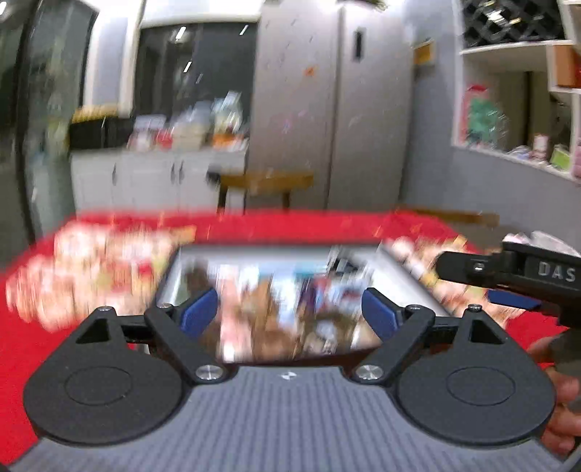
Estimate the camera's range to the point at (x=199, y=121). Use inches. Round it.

72 in

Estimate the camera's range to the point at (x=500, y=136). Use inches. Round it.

37 in

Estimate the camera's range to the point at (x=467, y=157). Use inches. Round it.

43 in

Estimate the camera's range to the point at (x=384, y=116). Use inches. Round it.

55 in

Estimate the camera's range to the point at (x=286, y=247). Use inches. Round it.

16 in

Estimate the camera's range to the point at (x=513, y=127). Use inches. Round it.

37 in

